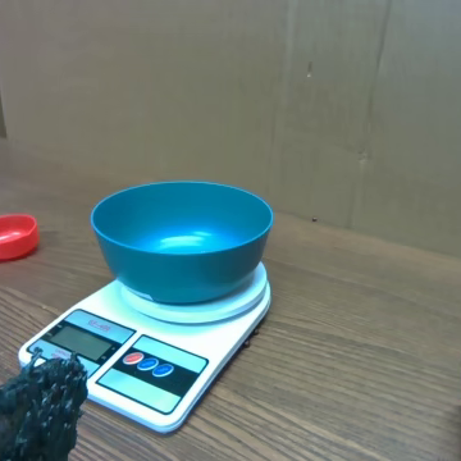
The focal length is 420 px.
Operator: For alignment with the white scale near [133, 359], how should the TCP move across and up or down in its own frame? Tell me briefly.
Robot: Shift 12.5 centimetres to the left and 16.0 centimetres down.
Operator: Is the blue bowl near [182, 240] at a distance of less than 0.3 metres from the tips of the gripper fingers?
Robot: nope
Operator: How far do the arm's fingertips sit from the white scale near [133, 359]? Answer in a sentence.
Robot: Right now, the white scale near [133, 359] is 27.4 centimetres from the gripper tips.
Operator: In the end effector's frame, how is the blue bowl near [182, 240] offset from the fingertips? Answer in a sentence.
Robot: It's 12.0 centimetres to the left, 13.0 centimetres down and 33.9 centimetres forward.
